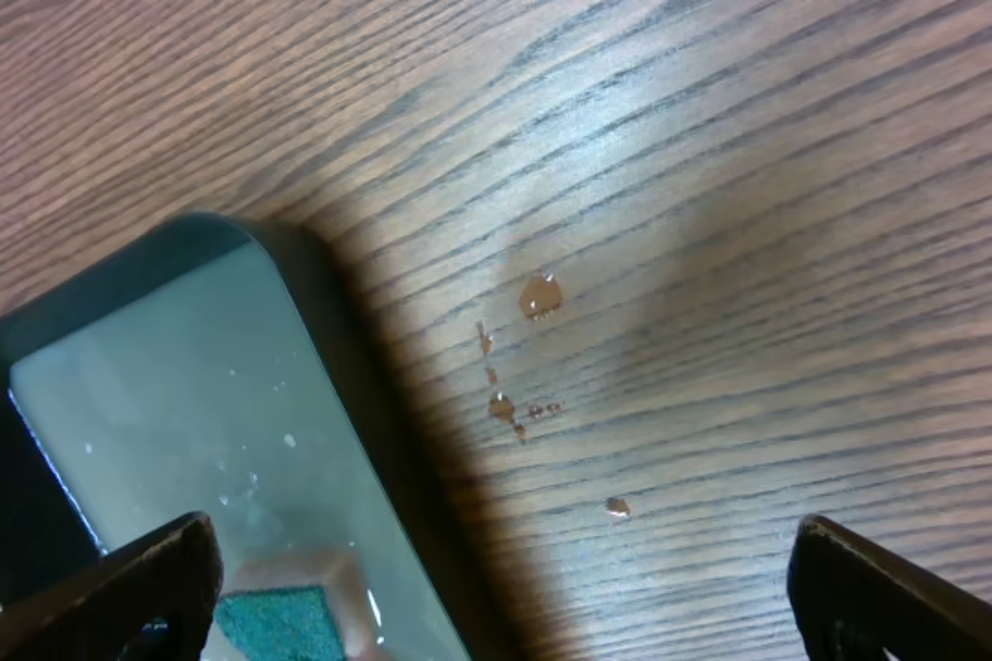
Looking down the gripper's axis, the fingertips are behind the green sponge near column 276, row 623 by 8.2cm.
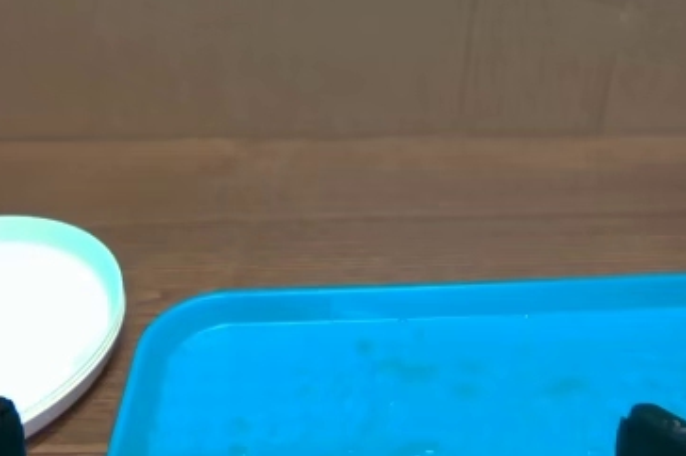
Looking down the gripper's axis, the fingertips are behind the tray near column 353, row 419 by 15.5cm.
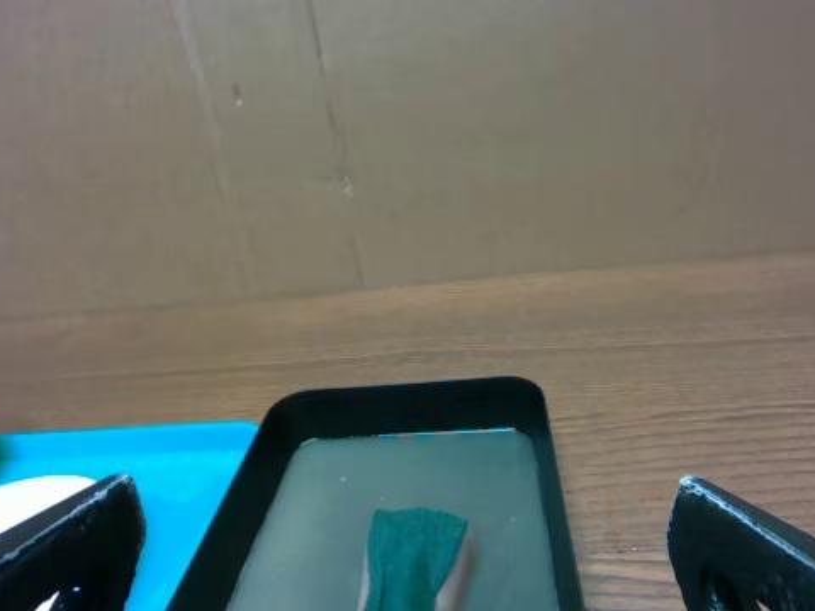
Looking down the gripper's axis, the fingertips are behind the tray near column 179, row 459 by 25.4cm.
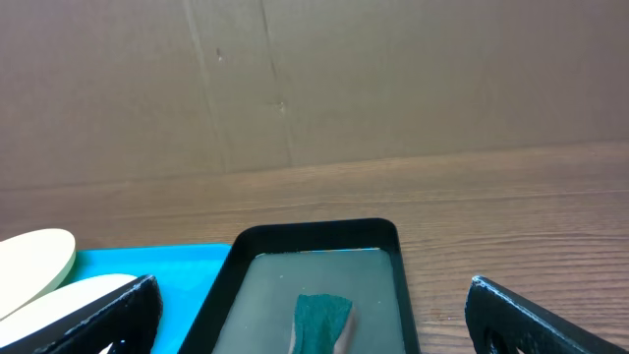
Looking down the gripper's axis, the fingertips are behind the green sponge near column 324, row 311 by 13.2cm.
